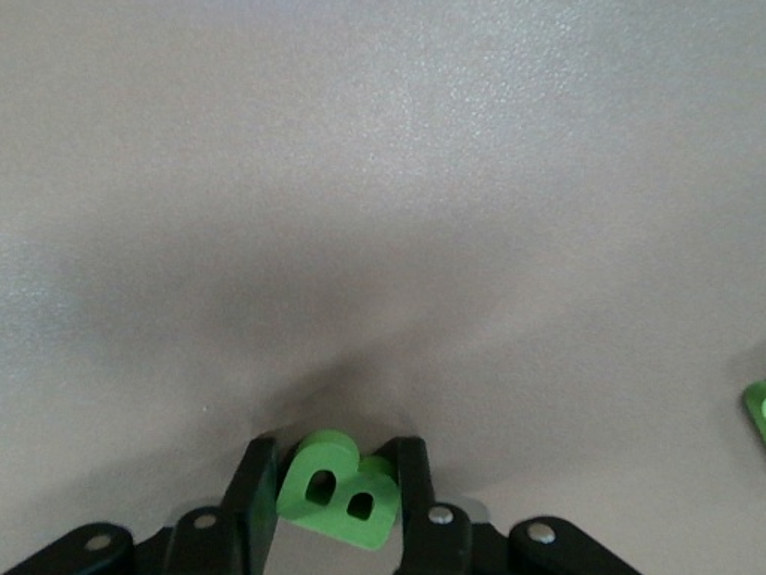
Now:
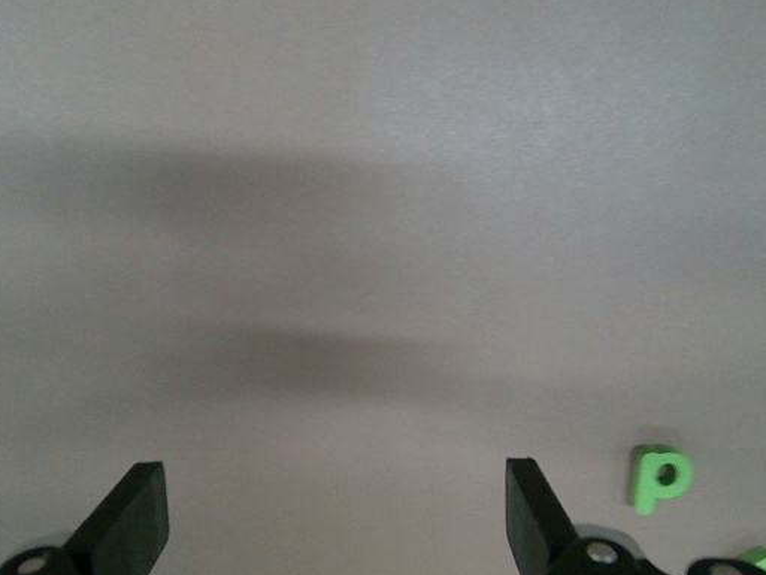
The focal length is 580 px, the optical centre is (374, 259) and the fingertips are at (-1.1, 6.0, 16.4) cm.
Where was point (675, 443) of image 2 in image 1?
out of view
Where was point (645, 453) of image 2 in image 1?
[764, 398]
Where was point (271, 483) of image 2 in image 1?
out of view
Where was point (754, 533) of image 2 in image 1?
out of view
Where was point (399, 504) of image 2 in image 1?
out of view
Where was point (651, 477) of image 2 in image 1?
out of view
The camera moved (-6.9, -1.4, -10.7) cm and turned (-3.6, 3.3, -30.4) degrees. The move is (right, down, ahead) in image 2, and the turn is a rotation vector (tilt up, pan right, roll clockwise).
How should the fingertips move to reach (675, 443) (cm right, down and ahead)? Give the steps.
Match in image 1: out of view, so can't triangulate
Depth ≈ 27.3 cm
Right of the camera ≈ 14.3 cm
Down from the camera ≈ 8.8 cm
From the fingertips = (right, down, depth) − fingertips = (14.3, 8.8, 27.3) − (-1.1, 6.0, 16.4) = (15.4, 2.8, 10.9) cm
Is that point where the fingertips would close? no
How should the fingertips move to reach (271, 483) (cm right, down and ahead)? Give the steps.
Match in image 1: out of view, so can't triangulate
Depth ≈ 27.6 cm
Right of the camera = (x − centre x) × depth ÷ focal length = (271 − 374) × 27.6 ÷ 580 = -4.9 cm
Down from the camera = (y − centre y) × depth ÷ focal length = (483 − 259) × 27.6 ÷ 580 = 10.7 cm
From the fingertips = (right, down, depth) − fingertips = (-4.9, 10.7, 27.6) − (-1.1, 6.0, 16.4) = (-3.8, 4.7, 11.2) cm
Is that point where the fingertips would close? no
